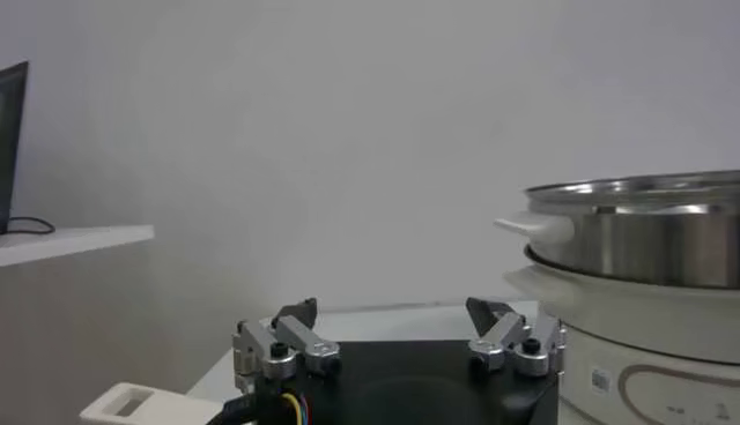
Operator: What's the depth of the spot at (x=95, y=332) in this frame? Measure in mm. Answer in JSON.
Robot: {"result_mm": 767}
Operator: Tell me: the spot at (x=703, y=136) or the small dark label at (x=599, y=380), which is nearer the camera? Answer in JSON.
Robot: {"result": "small dark label at (x=599, y=380)"}
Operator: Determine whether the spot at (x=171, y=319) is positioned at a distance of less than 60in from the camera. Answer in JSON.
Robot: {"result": true}
